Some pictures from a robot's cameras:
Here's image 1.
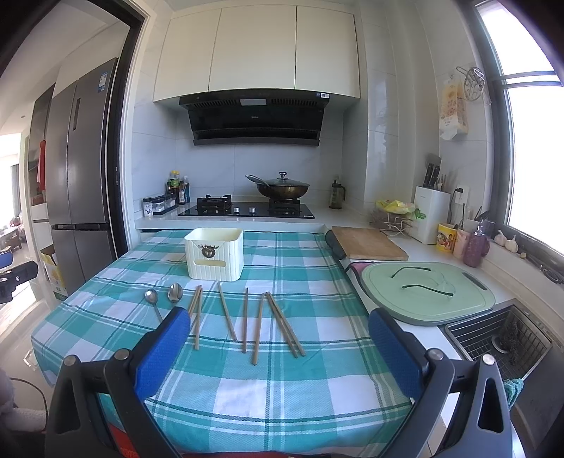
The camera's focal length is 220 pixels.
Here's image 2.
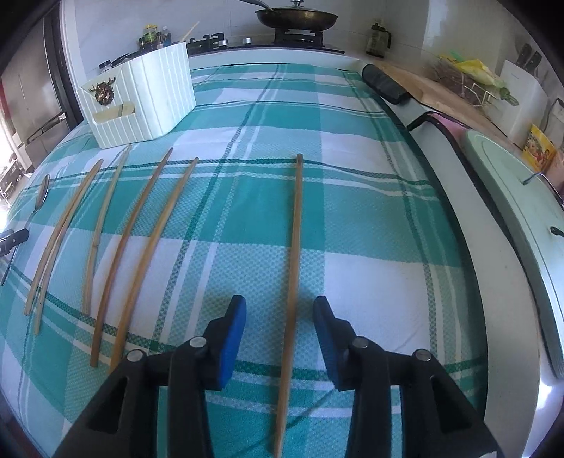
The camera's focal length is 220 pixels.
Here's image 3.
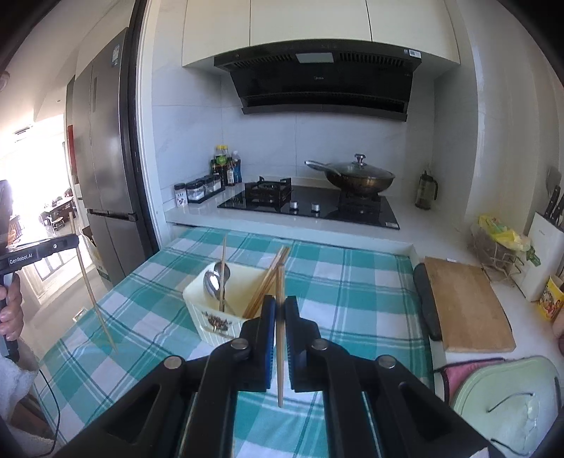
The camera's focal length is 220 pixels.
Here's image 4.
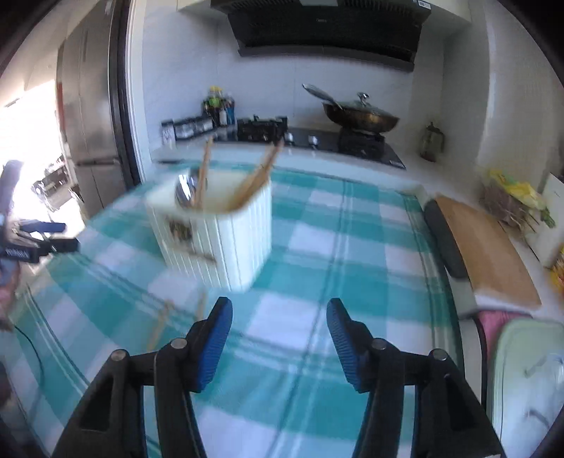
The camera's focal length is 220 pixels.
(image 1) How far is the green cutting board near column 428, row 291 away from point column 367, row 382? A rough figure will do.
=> 28cm
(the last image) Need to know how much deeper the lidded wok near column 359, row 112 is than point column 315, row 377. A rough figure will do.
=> 40cm
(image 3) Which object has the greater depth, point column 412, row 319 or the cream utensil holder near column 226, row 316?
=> point column 412, row 319
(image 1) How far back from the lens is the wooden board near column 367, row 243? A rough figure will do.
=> 73cm
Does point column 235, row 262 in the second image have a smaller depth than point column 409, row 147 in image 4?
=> yes
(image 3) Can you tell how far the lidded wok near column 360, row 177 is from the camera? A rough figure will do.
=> 75cm
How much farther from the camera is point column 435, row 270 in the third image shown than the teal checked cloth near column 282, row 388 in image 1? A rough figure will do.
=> 16cm
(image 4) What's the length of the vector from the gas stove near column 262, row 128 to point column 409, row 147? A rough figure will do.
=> 77cm
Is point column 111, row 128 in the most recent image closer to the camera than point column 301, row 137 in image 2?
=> no
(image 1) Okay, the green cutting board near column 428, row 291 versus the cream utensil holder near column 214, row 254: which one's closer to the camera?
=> the green cutting board
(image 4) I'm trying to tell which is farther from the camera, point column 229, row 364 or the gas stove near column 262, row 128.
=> the gas stove near column 262, row 128
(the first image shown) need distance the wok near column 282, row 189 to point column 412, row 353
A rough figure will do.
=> 114cm
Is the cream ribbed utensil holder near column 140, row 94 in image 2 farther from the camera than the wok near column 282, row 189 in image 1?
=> no
